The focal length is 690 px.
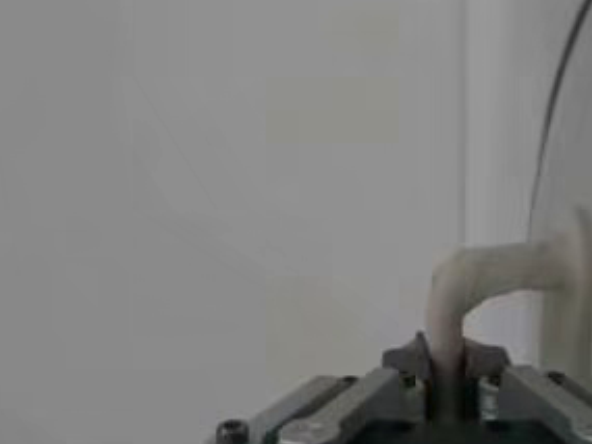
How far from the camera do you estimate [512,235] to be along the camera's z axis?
0.407 m

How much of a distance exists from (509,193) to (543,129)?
7.7 cm

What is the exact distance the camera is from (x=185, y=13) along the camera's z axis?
0.550 meters

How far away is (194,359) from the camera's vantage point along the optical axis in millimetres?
588

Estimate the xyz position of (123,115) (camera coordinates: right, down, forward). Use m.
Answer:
(-0.133, -0.085, 0.563)

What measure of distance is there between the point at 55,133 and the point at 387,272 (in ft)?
0.938

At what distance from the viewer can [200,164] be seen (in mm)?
566

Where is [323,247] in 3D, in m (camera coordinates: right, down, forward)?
(0.024, 0.021, 0.570)

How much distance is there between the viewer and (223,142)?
563mm

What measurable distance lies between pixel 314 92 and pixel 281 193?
0.284ft

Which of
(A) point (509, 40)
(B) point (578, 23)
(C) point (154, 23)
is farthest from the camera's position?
(C) point (154, 23)

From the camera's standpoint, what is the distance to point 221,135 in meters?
0.562

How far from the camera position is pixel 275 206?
1.862 feet

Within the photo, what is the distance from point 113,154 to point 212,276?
0.125 meters

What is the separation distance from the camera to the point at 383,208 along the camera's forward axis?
56.1 centimetres

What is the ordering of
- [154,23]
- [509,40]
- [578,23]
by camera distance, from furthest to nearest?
[154,23], [509,40], [578,23]

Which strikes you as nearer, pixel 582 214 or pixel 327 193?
pixel 582 214

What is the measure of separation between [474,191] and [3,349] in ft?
1.301

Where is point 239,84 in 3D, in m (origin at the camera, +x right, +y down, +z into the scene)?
(-0.043, -0.111, 0.555)

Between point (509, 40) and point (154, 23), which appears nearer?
point (509, 40)

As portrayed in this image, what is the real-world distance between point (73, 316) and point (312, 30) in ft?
0.985

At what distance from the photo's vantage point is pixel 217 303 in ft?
1.906

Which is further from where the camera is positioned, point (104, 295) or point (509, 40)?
point (104, 295)
